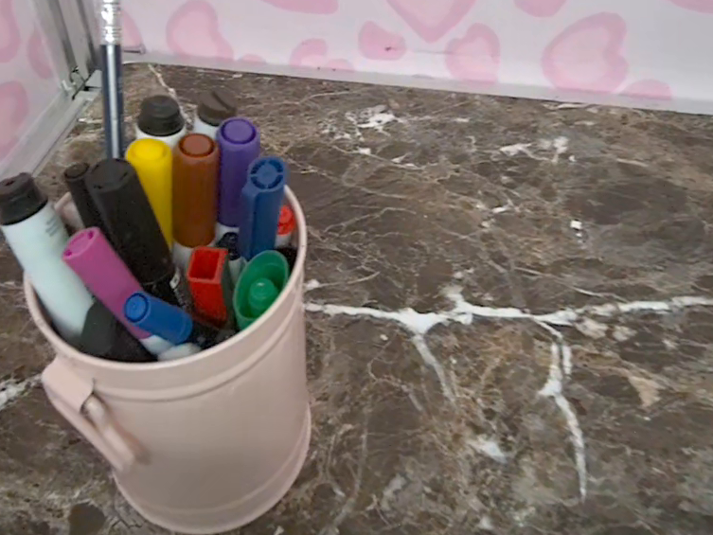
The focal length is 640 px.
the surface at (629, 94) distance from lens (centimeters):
49.4
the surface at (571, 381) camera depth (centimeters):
31.6
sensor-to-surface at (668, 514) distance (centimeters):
27.9
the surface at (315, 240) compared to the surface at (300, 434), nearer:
surface at (300, 434)
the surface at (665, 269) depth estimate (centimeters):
36.3
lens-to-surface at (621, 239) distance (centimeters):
37.7
